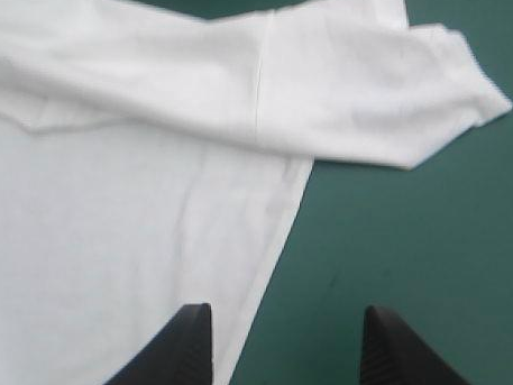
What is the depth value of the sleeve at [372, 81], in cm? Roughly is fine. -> 40 cm
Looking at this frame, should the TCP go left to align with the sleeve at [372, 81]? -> nope
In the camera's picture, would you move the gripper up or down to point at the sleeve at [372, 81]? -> up
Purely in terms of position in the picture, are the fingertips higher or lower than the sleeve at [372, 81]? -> lower
